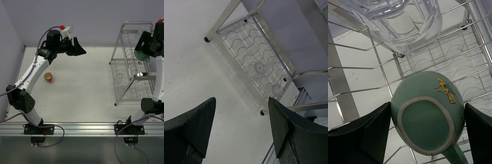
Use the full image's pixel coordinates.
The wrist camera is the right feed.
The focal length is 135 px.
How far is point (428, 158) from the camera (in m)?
0.52
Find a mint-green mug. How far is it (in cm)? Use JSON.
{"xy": [425, 116], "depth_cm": 11.7}
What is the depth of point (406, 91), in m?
0.12
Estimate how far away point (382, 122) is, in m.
0.11
